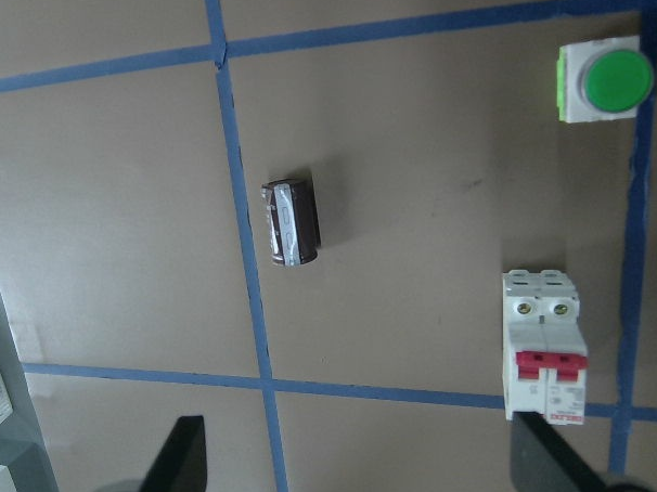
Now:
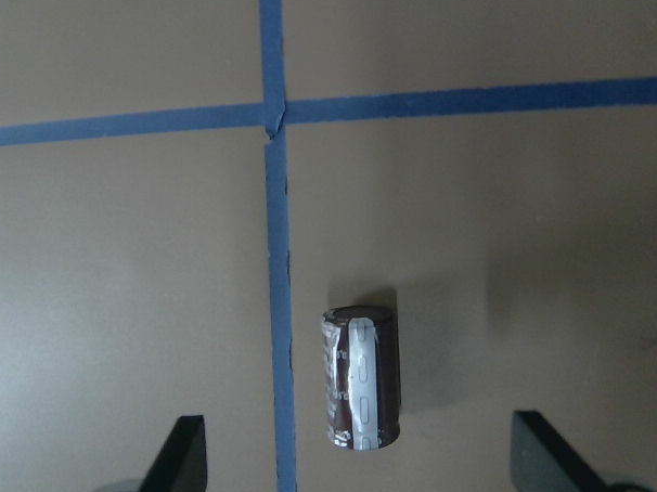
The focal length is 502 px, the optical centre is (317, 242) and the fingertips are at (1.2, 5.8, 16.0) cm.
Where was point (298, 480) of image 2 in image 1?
[262, 299]
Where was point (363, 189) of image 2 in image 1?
[283, 100]
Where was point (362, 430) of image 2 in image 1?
[289, 253]
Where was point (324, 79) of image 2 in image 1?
[250, 24]
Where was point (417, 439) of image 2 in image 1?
[332, 262]
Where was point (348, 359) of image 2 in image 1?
[276, 210]
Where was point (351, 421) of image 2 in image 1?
[282, 248]
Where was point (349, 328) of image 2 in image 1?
[274, 190]
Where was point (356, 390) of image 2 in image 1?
[283, 229]
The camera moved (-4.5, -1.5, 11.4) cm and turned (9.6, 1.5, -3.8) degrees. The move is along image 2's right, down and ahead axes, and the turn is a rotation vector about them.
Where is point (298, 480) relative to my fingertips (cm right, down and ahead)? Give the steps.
Same point in image 1: (262, 299)
Lens distortion: small
With the camera's turn undone = (262, 299) rotated by (-9.6, -1.5, 3.8) degrees = (240, 383)
Shift in y = 383 - 480 = -97 px
Pixels from centre = 383 - 242 = 141 px
Depth = (focal length * move down - pixels from centre * move ahead) / shift = (502 * (-1.5) - 141 * 11.4) / (-97) = (-753 - 1607.4) / (-97) = -2360.4 / (-97) = 24.3 cm
Right of the camera = (x - centre x) * depth / focal length = (298 - 317) * 24.3 / 502 = -0.9 cm
Down from the camera = (y - centre y) * depth / focal length = (480 - 242) * 24.3 / 502 = 11.5 cm
Offset = (right, down, depth) - fingertips = (-0.9, 11.5, 24.3) - (1.2, 5.8, 16.0) = (-2.1, 5.7, 8.3) cm
Is that point where the fingertips would close? no
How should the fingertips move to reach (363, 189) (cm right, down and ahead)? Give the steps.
Same point in image 1: (283, 100)
Lens distortion: small
With the camera's turn undone = (283, 100) rotated by (-9.6, -1.5, 3.8) degrees = (278, 185)
Shift in x = 278 - 363 = -85 px
Pixels from centre = 278 - 317 = -39 px
Depth = (focal length * move right - pixels from centre * move ahead) / shift = (502 * (-4.5) - (-39) * 11.4) / (-85) = (-2259 - (-444.6)) / (-85) = -1814.4 / (-85) = 21.3 cm
Right of the camera = (x - centre x) * depth / focal length = (363 - 317) * 21.3 / 502 = 2.0 cm
Down from the camera = (y - centre y) * depth / focal length = (189 - 242) * 21.3 / 502 = -2.2 cm
Offset = (right, down, depth) - fingertips = (2.0, -2.2, 21.3) - (1.2, 5.8, 16.0) = (0.8, -8.0, 5.3) cm
Is that point where the fingertips would close? no
